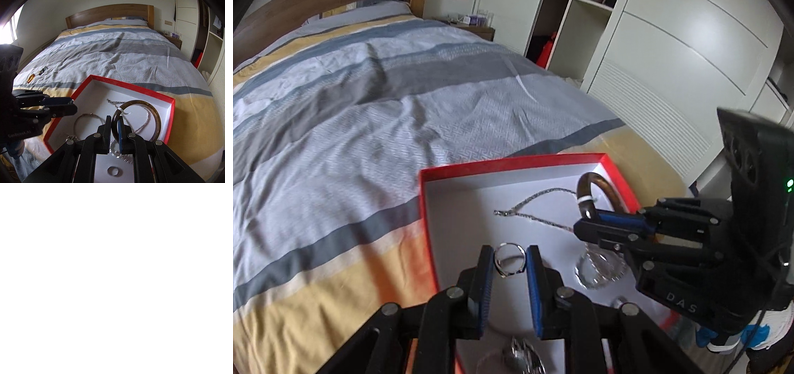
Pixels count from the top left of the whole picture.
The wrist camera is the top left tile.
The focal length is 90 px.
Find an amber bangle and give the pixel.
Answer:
(31, 78)

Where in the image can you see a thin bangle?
(84, 117)

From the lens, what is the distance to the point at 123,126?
0.095 meters

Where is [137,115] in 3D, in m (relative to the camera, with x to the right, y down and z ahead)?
(0.046, 0.040, 0.171)

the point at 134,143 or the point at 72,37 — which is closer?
the point at 134,143

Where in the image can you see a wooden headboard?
(109,12)

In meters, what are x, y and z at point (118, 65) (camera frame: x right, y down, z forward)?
(0.013, -0.100, 0.275)

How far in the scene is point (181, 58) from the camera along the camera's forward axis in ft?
0.929

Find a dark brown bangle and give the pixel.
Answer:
(154, 112)

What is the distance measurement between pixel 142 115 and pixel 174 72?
19.6 cm

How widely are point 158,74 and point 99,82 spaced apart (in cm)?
16.8

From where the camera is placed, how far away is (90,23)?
4.154 ft

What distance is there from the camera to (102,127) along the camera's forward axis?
0.315 feet

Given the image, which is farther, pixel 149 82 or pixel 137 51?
pixel 137 51

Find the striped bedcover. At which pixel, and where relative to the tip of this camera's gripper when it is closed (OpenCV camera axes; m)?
(126, 56), offset (0.046, -0.191, 0.182)

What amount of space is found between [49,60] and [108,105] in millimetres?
575

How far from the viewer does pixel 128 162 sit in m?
0.118

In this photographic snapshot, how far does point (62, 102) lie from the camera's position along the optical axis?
0.410 feet

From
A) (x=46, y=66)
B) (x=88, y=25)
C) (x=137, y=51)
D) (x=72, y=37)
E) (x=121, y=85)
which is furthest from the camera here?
(x=88, y=25)

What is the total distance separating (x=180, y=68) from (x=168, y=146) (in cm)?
27.2

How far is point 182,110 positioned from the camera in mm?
151

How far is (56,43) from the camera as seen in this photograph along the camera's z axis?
0.921m
